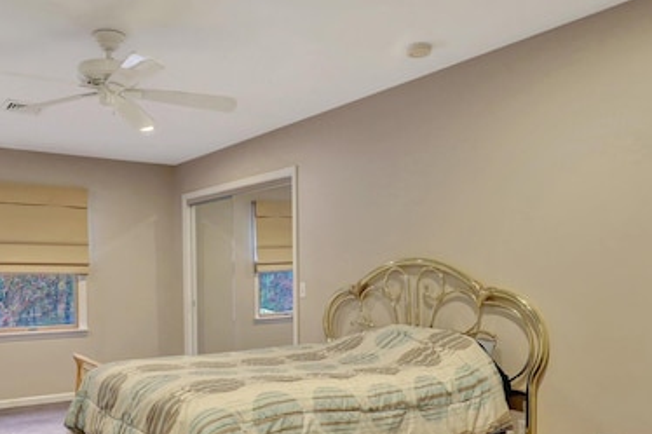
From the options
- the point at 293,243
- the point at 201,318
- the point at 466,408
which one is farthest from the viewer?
the point at 201,318

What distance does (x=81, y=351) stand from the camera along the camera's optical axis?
5442 millimetres

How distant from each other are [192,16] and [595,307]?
7.66ft

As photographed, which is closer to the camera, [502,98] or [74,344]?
[502,98]

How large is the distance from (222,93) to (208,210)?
2.32 meters

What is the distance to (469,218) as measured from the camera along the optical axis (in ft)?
11.7

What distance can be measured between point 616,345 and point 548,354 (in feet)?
1.07

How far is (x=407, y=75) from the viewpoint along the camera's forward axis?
384 cm

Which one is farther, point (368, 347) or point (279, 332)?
point (279, 332)

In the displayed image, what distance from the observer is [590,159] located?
307cm

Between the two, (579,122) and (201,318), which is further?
(201,318)

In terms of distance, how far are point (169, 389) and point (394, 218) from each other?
202 centimetres

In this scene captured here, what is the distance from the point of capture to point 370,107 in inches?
166

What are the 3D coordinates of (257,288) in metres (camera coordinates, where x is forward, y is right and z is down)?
(5.55, -0.66, 0.68)

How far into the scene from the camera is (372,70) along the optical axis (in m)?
3.69

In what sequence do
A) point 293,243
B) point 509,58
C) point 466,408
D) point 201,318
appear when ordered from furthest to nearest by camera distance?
point 201,318, point 293,243, point 509,58, point 466,408

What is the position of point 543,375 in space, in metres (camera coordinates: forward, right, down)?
(3.15, 1.08, 0.81)

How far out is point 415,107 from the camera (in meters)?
3.91

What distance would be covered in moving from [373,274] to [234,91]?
153cm

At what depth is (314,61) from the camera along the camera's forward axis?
3476 millimetres

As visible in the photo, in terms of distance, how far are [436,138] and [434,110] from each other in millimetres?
172

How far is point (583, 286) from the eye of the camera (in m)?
3.04

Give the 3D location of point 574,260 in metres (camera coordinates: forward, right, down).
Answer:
(3.09, 1.19, 0.22)
